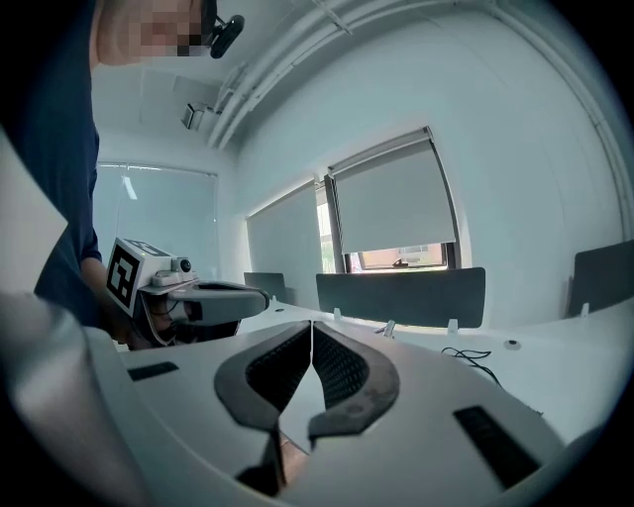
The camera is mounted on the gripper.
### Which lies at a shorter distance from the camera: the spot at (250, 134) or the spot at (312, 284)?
spot at (312, 284)

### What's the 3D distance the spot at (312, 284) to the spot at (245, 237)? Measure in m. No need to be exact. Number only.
1.3

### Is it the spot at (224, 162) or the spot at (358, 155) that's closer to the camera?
spot at (358, 155)

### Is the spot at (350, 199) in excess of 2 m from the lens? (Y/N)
N

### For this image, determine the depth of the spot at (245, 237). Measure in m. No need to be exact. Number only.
1.9

